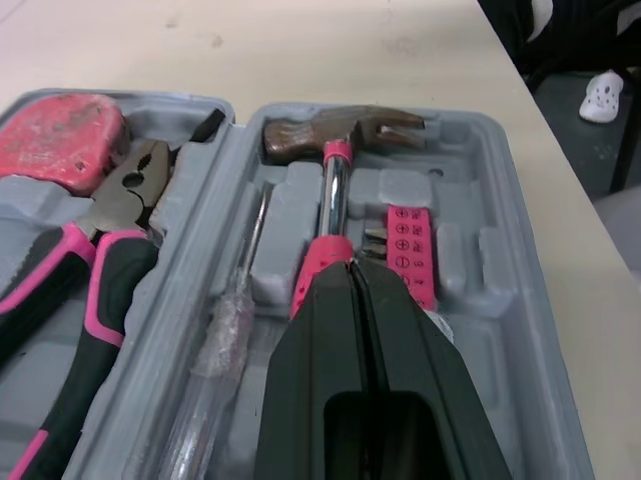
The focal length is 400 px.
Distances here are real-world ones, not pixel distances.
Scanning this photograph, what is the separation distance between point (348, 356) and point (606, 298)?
0.445ft

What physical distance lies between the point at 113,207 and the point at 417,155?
13.8cm

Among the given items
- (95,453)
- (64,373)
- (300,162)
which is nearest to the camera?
(95,453)

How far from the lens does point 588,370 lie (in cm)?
13.2

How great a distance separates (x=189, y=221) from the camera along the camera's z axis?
15.4cm

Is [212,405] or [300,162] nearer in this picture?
[212,405]

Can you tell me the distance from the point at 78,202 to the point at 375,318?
0.511 feet

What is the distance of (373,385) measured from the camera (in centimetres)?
6.1

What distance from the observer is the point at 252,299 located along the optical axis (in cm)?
13.7

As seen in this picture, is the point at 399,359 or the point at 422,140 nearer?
the point at 399,359

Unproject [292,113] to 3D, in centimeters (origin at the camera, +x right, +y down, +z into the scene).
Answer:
(-1.5, -6.4, 19.5)

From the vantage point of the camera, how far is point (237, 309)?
0.431 ft

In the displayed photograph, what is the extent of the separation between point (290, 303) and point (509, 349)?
7.3 cm

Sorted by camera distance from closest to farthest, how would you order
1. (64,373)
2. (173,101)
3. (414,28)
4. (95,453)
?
1. (95,453)
2. (64,373)
3. (173,101)
4. (414,28)

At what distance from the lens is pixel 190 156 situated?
0.180m

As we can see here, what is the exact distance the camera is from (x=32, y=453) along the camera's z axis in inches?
4.13

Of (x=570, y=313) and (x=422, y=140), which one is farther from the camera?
(x=422, y=140)

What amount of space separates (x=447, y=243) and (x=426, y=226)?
1.0cm

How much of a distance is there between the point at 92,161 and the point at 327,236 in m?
0.119

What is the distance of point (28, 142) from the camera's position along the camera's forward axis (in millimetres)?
182

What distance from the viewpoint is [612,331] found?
0.141 metres

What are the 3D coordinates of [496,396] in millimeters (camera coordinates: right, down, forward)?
(54, 47, 119)

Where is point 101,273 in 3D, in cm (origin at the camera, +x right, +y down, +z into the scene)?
(-7.8, 1.1, 13.7)
